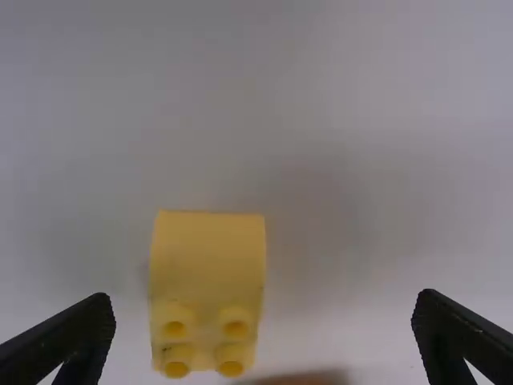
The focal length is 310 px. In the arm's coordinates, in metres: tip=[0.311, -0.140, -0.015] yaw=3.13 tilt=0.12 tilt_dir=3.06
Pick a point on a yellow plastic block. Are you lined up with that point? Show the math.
Yellow plastic block: at (207, 257)
Spot straight below the gripper: (265, 309)
Error right in the picture ≈ -0.015 m
Error up in the picture ≈ 0.022 m
Picture right, in the arm's axes = (cos(yaw), sin(yaw)) = (cos(3.13), sin(3.13)) = (-1.000, 0.012)
Picture up, in the arm's axes = (-sin(yaw), cos(yaw)) = (-0.012, -1.000)
Move = error right * picture right + error up * picture up = -0.015 * (-1.000, 0.012) + 0.022 * (-0.012, -1.000) = (0.015, -0.022) m
Goal = tip + move = (0.311, -0.140) + (0.015, -0.022) = (0.326, -0.162) m
Distance to move = sqrt(0.015^2 + (-0.022)^2) = 0.027 m
Lined up (within 0.02 m)? 0.027 >= 0.02, so no
